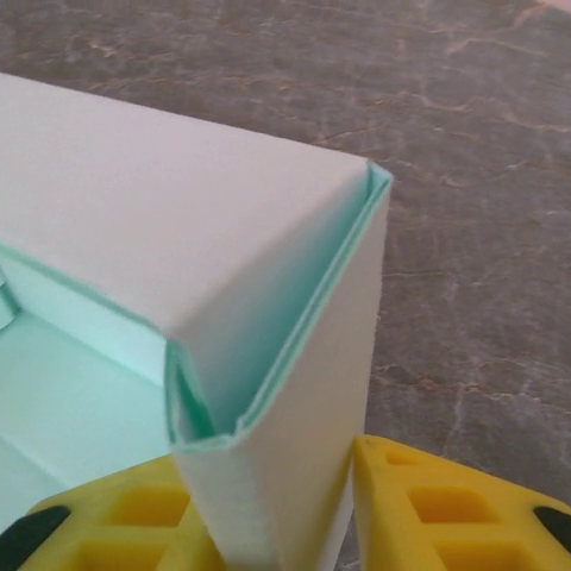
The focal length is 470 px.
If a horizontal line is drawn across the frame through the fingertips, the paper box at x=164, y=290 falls above it.
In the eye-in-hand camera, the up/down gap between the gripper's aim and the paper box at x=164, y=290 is 1.9 inches up.
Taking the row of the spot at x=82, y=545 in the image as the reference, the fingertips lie above it.
